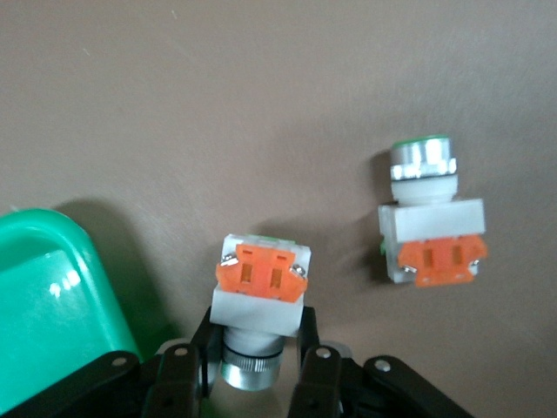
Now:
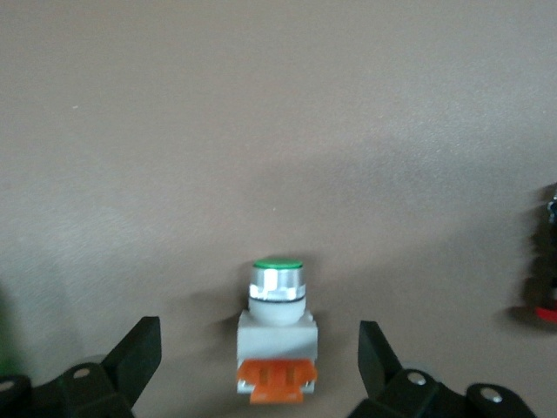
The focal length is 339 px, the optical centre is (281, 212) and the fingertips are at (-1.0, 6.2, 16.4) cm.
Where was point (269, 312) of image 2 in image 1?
[422, 189]
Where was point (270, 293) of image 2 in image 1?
[420, 168]
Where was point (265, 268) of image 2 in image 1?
[410, 143]
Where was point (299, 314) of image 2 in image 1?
[453, 190]
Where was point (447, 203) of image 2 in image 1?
out of view
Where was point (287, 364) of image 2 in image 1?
[453, 241]
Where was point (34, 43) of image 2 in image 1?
out of view
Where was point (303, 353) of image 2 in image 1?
[468, 227]
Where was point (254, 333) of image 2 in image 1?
[412, 213]
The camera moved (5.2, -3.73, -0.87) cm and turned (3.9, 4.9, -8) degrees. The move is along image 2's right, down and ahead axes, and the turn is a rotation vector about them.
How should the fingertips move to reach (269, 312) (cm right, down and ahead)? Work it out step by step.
In image 1: (422, 189)
Lens distortion: small
Without the rotation = (422, 189) rotated by (-3.9, -4.9, 8) degrees = (389, 230)
Disparity in x = 389 - 269 = 120 px
Pixels from centre = 389 - 281 = 108 px
Depth = (focal length * move right - pixels from centre * move ahead) / disparity = (339 * 5.2 - 108 * (-0.87)) / 120 = (1762.8 - (-93.96)) / 120 = 1856.76 / 120 = 15.5 cm
Right of the camera = (x - centre x) * depth / focal length = (269 - 281) * 15.5 / 339 = -0.5 cm
Down from the camera = (y - centre y) * depth / focal length = (312 - 212) * 15.5 / 339 = 4.6 cm
From the fingertips = (right, down, depth) - fingertips = (-0.5, 4.6, 15.5) - (-1.0, 6.2, 16.4) = (0.5, -1.6, -0.9) cm
Between the fingers? maybe
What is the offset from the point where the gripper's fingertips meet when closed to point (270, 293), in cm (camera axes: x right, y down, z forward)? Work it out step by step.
In image 1: (420, 168)
Lens distortion: small
Without the rotation = (420, 168) rotated by (-3.9, -4.9, 8) degrees = (390, 209)
Disparity in x = 390 - 270 = 120 px
Pixels from centre = 390 - 281 = 109 px
Depth = (focal length * move right - pixels from centre * move ahead) / disparity = (339 * 5.2 - 109 * (-0.87)) / 120 = (1762.8 - (-94.83)) / 120 = 1857.63 / 120 = 15.5 cm
Right of the camera = (x - centre x) * depth / focal length = (270 - 281) * 15.5 / 339 = -0.5 cm
Down from the camera = (y - centre y) * depth / focal length = (293 - 212) * 15.5 / 339 = 3.7 cm
From the fingertips = (right, down, depth) - fingertips = (-0.5, 3.7, 15.5) - (-1.0, 6.2, 16.4) = (0.5, -2.5, -0.9) cm
Between the fingers? no
